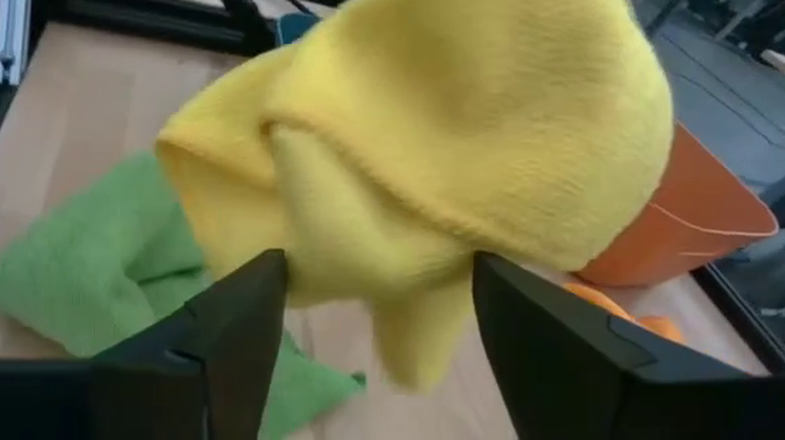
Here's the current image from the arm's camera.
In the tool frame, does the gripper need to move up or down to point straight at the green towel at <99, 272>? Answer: Down.
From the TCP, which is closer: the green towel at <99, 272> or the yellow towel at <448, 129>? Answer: The yellow towel.
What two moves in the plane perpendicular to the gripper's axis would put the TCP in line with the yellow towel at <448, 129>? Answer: Right 1.6 cm; up 3.0 cm.
